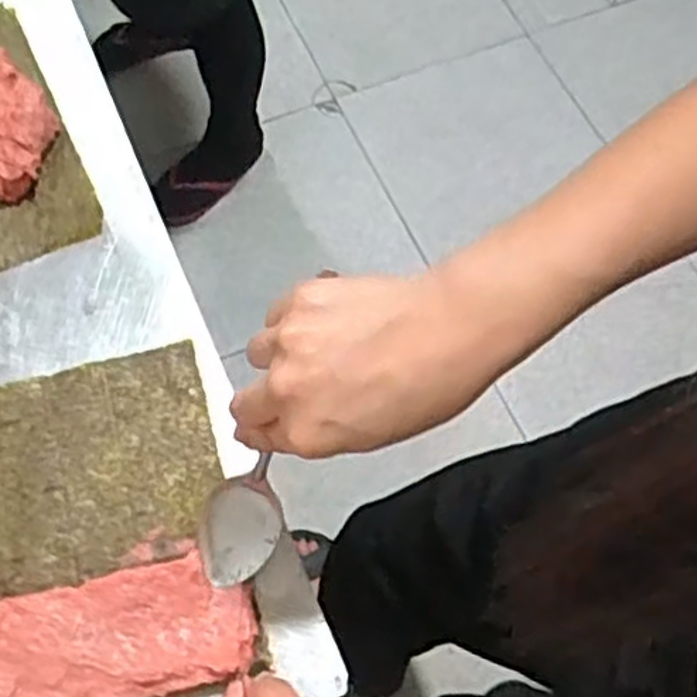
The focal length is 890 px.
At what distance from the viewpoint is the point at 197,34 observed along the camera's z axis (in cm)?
133.7

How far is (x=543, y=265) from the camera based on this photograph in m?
0.352

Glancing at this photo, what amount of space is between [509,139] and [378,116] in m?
0.242

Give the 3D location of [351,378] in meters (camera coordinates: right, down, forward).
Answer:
(0.001, 0.011, 0.353)

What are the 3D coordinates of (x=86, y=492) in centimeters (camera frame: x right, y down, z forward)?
(-14.0, 7.7, 47.1)

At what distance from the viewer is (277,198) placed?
1493mm

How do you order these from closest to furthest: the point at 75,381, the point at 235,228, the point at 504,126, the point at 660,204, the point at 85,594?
1. the point at 660,204
2. the point at 85,594
3. the point at 75,381
4. the point at 235,228
5. the point at 504,126

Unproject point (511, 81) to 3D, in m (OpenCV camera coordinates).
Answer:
(0.298, -0.496, 1.653)

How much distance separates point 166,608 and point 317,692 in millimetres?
84

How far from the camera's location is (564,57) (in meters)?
1.679

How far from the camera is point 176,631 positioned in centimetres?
44.1

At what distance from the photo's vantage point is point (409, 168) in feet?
5.209

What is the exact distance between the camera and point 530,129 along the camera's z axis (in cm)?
163.7

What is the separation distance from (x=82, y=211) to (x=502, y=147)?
120.8cm

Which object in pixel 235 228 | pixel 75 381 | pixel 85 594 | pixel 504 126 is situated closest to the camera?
pixel 85 594

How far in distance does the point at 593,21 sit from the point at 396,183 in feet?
1.723

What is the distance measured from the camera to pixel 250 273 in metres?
1.439

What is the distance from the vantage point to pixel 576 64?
1.670 m

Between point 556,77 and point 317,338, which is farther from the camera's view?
point 556,77

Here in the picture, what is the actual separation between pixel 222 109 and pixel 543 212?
3.935ft

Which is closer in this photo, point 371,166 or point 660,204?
point 660,204

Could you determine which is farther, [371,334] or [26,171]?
[26,171]

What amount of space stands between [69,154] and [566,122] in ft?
4.135
